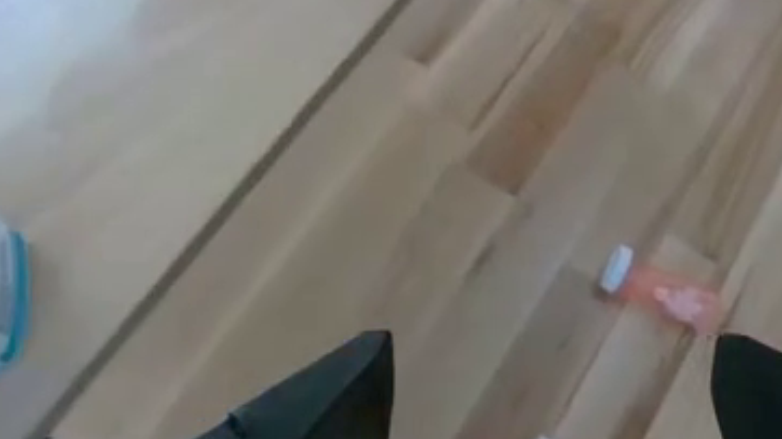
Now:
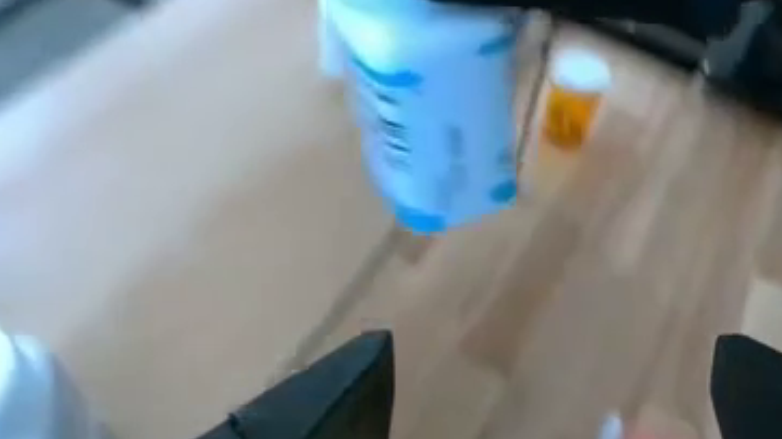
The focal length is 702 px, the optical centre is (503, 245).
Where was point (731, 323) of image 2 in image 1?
[776, 156]
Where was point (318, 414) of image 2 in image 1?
on the gripper
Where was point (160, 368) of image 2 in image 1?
[95, 182]
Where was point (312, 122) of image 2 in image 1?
out of view
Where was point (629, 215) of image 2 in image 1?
[680, 17]
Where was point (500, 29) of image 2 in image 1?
out of view
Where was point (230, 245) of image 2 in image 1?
[175, 42]
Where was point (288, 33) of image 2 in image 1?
out of view
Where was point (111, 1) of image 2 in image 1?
out of view
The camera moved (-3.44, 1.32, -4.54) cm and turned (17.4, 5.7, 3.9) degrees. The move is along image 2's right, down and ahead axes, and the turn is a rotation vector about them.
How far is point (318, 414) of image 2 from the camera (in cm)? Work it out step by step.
Same point in image 1: it moves with the camera, so can't triangulate
Depth by eye: about 7.5 cm
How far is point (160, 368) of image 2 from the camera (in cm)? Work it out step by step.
Same point in image 1: (95, 182)
Lens distortion: small
Corrected for the turn = (95, 182) rotated by (-17.4, -5.7, -3.9) degrees = (-14, 434)
Shift in x = -14 - 160 = -174 px
Pixels from centre = -14 - 503 = -517 px
Depth = (focal length * move right - pixels from centre * move ahead) / shift = (702 * (-3.44) - (-517) * (-4.54)) / (-174) = (-2414.88 - 2347.18) / (-174) = -4762.06 / (-174) = 27.4 cm
